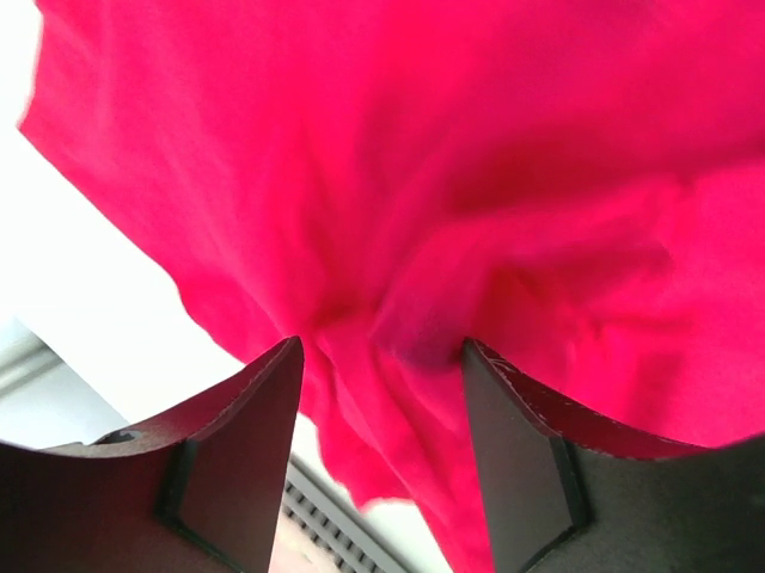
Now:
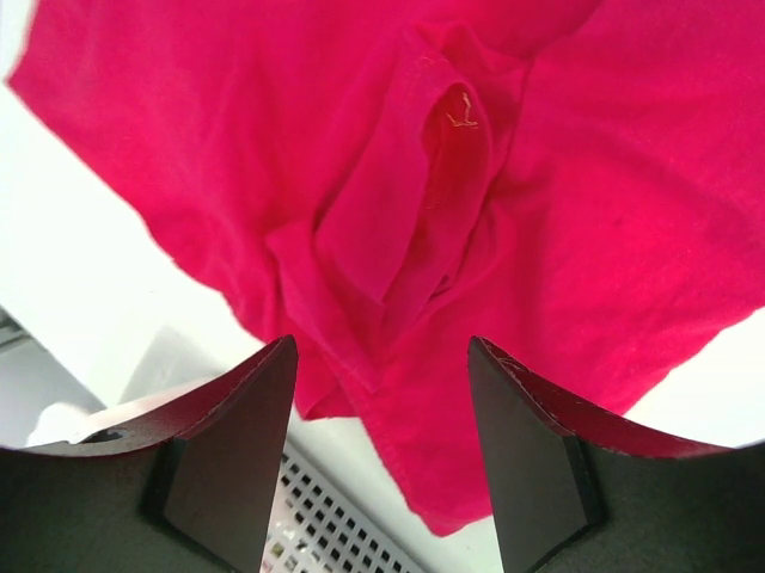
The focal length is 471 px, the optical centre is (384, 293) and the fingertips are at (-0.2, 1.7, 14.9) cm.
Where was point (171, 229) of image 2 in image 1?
[207, 300]
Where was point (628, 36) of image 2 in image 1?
out of view
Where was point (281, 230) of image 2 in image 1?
[334, 326]
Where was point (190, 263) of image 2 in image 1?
[230, 342]
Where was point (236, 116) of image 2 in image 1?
[278, 194]
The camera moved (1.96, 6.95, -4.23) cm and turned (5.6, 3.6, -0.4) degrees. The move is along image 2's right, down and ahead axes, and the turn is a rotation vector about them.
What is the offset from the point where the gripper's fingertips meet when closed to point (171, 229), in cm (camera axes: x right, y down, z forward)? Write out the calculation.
Match in image 1: (207, 300)
Lens distortion: small
With the camera's turn undone = (207, 300) rotated by (-5.6, -3.6, 0.4) degrees = (171, 346)
Parallax in y = 346 - 229 = 117 px
Pixels from centre = 346 - 293 = 53 px
Depth = (focal length * move down - pixels from centre * move ahead) / parallax = (471 * 6.95 - 53 * (-4.23)) / 117 = (3273.45 - (-224.19)) / 117 = 3497.64 / 117 = 29.9 cm
Right of the camera = (x - centre x) * depth / focal length = (171 - 384) * 29.9 / 471 = -13.5 cm
Down from the camera = (y - centre y) * depth / focal length = (229 - 293) * 29.9 / 471 = -4.1 cm
Offset = (right, down, depth) - fingertips = (-13.5, -4.1, 29.9) - (-0.2, 1.7, 14.9) = (-13.3, -5.8, 15.0) cm
If I closed now, would that point be between the fingertips? no
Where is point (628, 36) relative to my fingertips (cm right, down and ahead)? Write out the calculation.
Match in image 1: out of view, so can't triangulate
Depth ≈ 16.3 cm
Right of the camera ≈ 8.6 cm
Down from the camera ≈ -9.1 cm
Offset = (right, down, depth) - fingertips = (8.6, -9.1, 16.3) - (-0.2, 1.7, 14.9) = (8.8, -10.8, 1.4) cm
If I closed now, would that point be between the fingertips? no
